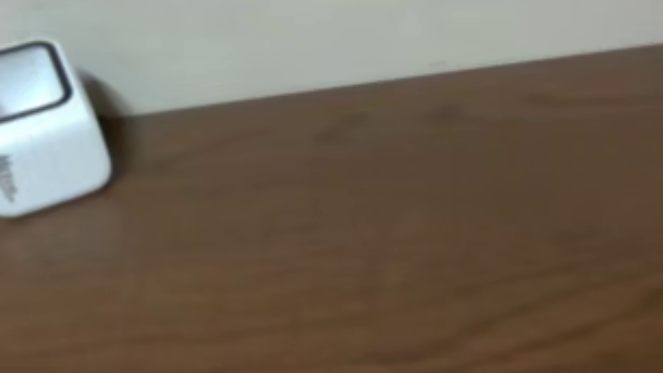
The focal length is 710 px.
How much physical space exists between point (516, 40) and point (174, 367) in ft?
1.33

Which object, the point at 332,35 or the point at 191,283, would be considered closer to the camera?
the point at 191,283

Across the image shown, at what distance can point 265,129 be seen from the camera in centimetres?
56.2

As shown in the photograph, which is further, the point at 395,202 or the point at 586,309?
the point at 395,202

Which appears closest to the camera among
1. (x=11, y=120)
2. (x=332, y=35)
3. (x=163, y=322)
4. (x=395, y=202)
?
(x=163, y=322)

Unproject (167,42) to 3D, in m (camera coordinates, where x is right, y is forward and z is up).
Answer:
(-0.137, 0.589, 0.120)

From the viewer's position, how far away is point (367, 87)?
60.3 cm

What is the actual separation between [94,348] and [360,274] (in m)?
0.15

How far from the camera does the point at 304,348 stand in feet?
1.13

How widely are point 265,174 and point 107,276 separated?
0.439 ft

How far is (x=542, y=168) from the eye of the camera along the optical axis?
45.6 centimetres

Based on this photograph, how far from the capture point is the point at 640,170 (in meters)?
0.44

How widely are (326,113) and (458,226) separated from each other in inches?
7.64

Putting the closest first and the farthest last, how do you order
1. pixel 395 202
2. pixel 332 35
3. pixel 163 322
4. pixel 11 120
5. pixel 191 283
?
1. pixel 163 322
2. pixel 191 283
3. pixel 395 202
4. pixel 11 120
5. pixel 332 35

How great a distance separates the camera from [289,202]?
0.46 meters

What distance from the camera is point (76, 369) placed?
1.156 ft

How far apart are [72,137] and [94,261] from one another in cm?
9.8

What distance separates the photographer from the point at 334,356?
0.34m

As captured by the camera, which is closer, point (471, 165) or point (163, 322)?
point (163, 322)

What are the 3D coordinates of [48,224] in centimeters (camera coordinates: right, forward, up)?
(-19.2, 47.7, -2.6)

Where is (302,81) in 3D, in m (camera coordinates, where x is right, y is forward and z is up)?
(-0.025, 0.610, 0.091)

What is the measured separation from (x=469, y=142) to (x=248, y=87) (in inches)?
8.27

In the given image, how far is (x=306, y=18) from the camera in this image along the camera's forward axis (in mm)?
583
